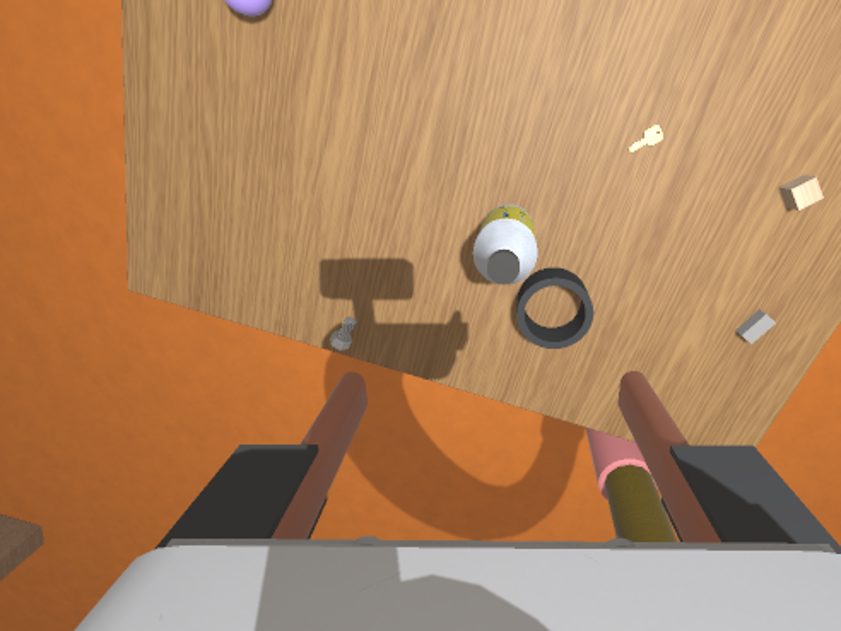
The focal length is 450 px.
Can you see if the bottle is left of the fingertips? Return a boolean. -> false
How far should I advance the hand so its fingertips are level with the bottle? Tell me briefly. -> Close to 31cm.
